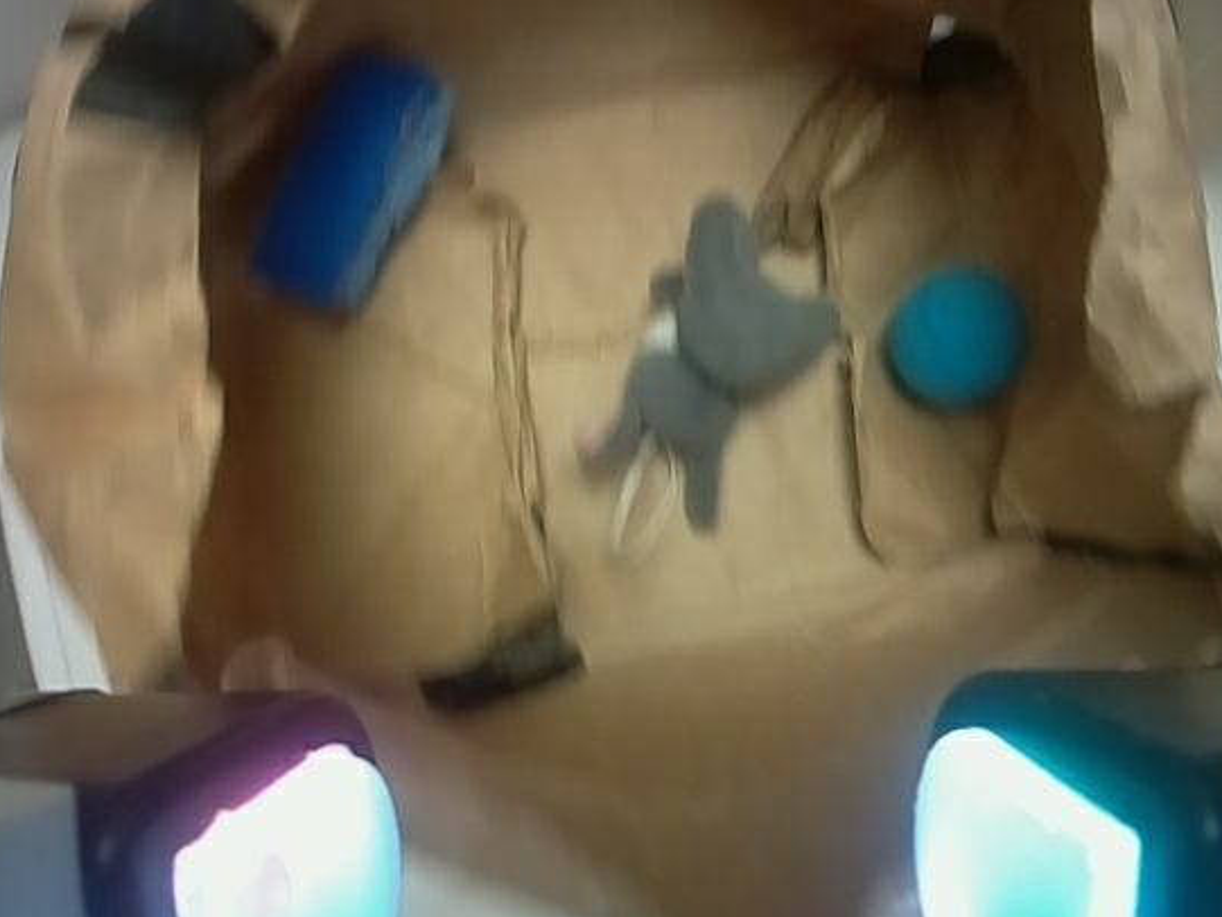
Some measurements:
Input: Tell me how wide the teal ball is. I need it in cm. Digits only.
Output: 3.9
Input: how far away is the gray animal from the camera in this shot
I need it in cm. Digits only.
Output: 20.4
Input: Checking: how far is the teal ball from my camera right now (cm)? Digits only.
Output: 21.5
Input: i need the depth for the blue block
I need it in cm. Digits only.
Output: 20.1
